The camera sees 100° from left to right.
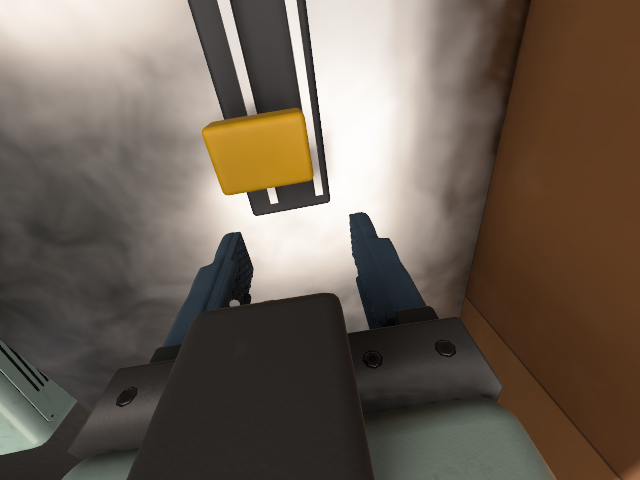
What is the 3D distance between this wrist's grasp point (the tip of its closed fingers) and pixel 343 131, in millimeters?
93

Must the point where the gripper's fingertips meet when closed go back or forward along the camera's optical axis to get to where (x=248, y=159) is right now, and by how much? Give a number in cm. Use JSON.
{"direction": "back", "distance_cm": 2.4}

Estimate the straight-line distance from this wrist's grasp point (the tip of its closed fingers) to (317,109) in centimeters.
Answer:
8.5

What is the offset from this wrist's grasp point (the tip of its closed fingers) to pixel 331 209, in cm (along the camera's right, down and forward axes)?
(2.2, -2.7, 6.9)

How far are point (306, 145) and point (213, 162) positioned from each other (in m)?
0.047

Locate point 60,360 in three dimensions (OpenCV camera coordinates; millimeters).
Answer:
(-268, 124, 276)

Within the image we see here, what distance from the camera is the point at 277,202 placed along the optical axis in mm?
192

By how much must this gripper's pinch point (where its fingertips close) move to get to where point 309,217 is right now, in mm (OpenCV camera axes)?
(3, -21, 70)

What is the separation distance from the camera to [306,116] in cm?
16.5

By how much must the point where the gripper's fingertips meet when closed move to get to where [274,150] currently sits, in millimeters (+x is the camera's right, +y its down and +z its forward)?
(-10, -46, -24)

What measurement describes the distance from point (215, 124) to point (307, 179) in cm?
5.2

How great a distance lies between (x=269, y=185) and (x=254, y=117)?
3.3cm

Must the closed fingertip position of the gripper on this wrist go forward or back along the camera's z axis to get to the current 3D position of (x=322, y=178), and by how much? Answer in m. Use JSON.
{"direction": "forward", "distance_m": 0.035}

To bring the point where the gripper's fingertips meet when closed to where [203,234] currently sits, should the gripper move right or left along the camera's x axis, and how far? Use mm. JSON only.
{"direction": "left", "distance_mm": 85}

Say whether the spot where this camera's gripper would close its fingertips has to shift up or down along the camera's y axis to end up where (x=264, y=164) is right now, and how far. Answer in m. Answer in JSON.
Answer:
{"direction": "up", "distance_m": 0.040}

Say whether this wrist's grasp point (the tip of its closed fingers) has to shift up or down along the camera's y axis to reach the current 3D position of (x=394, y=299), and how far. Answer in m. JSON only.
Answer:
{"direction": "down", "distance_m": 0.019}

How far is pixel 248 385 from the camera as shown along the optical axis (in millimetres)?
41

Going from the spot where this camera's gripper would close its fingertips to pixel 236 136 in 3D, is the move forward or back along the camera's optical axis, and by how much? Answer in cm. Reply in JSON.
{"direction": "back", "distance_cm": 3.0}

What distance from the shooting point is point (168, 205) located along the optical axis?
0.676ft

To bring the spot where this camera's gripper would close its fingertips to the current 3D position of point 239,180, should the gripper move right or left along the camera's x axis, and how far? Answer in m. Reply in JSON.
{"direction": "left", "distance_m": 0.030}
